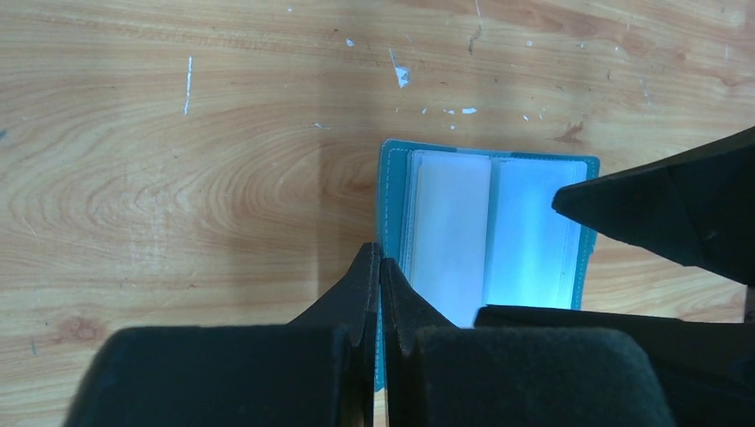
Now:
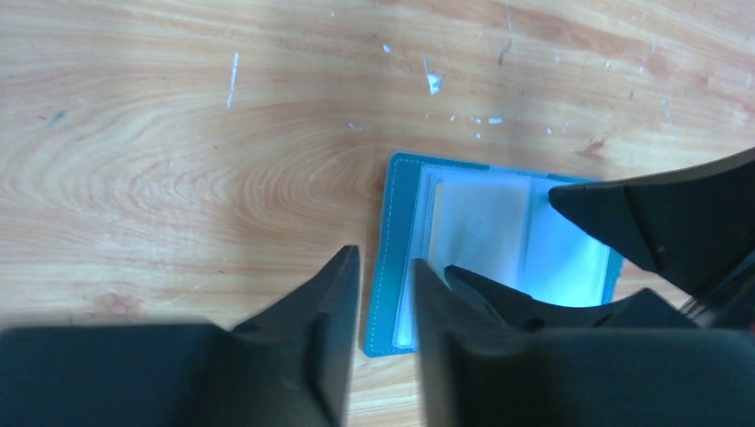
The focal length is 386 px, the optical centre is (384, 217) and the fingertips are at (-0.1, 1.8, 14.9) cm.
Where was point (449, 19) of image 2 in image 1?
[413, 8]
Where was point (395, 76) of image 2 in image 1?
[361, 70]
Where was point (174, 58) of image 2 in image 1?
[123, 66]
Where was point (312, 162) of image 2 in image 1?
[279, 166]
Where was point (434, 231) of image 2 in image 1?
[416, 225]
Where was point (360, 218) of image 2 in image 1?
[332, 220]
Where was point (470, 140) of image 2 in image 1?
[444, 132]
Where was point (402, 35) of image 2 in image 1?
[366, 27]
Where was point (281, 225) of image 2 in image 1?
[251, 233]
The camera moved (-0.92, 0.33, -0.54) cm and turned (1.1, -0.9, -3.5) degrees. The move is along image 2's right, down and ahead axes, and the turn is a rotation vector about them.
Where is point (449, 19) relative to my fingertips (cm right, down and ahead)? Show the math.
Same point in image 1: (413, 8)
Lens distortion: small
With the camera's turn undone = (413, 8) rotated by (-1.1, 0.9, 3.5) degrees = (431, 19)
Shift in x = 431 - 449 = -18 px
Pixels from centre = 431 - 384 = 47 px
Depth = (focal length * move right - pixels from centre * move ahead) / shift = (386 * (-0.92) - 47 * (-0.54)) / (-18) = (-355.12 - (-25.38)) / (-18) = -329.74 / (-18) = 18.3 cm
Right of the camera = (x - centre x) * depth / focal length = (449 - 384) * 18.3 / 386 = 3.1 cm
Down from the camera = (y - centre y) * depth / focal length = (19 - 217) * 18.3 / 386 = -9.4 cm
From the fingertips = (right, down, depth) - fingertips = (3.1, -9.4, 18.3) - (-0.1, 1.8, 14.9) = (3.2, -11.2, 3.4) cm
Between the fingers? no
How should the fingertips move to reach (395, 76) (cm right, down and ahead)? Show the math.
Same point in image 1: (361, 70)
Lens distortion: small
With the camera's turn undone = (361, 70) rotated by (-1.1, 0.9, 3.5) degrees = (376, 78)
Shift in x = 376 - 395 = -19 px
Pixels from centre = 376 - 384 = -8 px
Depth = (focal length * move right - pixels from centre * move ahead) / shift = (386 * (-0.92) - (-8) * (-0.54)) / (-19) = (-355.12 - 4.32) / (-19) = -359.44 / (-19) = 18.9 cm
Right of the camera = (x - centre x) * depth / focal length = (395 - 384) * 18.9 / 386 = 0.5 cm
Down from the camera = (y - centre y) * depth / focal length = (76 - 217) * 18.9 / 386 = -6.9 cm
From the fingertips = (right, down, depth) - fingertips = (0.5, -6.9, 18.9) - (-0.1, 1.8, 14.9) = (0.6, -8.7, 4.0) cm
Between the fingers? no
